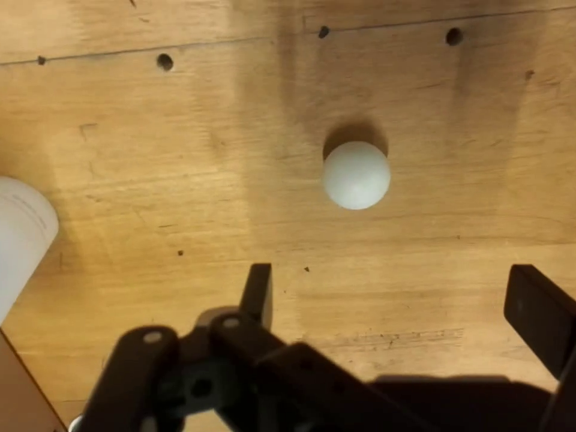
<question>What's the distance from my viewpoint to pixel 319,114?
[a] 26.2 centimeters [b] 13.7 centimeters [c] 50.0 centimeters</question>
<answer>a</answer>
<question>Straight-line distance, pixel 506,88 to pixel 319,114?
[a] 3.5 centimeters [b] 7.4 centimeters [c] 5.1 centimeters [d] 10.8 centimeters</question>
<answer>d</answer>
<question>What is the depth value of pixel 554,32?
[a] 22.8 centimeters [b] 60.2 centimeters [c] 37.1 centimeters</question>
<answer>a</answer>
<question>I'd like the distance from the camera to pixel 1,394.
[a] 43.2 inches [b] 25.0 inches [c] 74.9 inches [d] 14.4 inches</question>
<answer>d</answer>
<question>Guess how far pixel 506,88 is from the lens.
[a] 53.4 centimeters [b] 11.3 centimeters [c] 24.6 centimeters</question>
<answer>c</answer>
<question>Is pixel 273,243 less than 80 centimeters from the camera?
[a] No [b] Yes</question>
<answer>b</answer>
